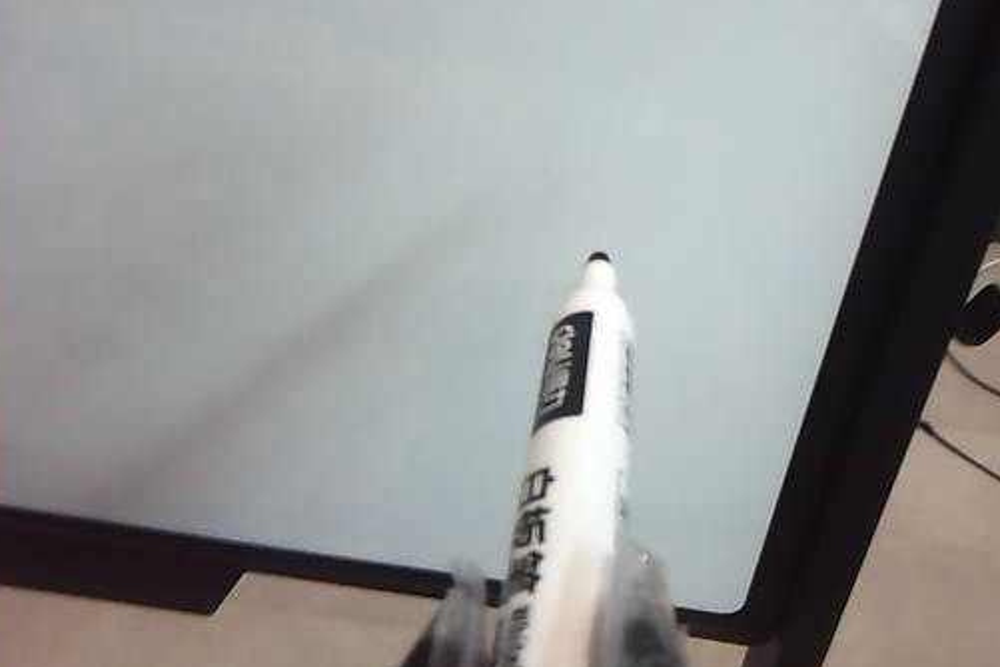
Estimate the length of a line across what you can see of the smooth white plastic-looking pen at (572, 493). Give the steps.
Physical size ≈ 1.4 cm
Edge pixels: (521, 485), (625, 502)
Size in pixels = sqrt((625 - 521)^2 + (502 - 485)^2) = 105 px
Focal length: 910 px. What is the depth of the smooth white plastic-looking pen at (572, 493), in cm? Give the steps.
Depth = focal length * physical size / size in pixels = 910 * 1.4 / 105 = 12.1 cm
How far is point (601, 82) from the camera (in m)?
0.286
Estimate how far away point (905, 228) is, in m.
0.300
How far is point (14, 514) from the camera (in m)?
0.363
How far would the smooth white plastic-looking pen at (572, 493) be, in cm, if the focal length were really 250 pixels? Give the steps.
Depth = focal length * physical size / size in pixels = 250 * 1.4 / 105 = 3.3 cm
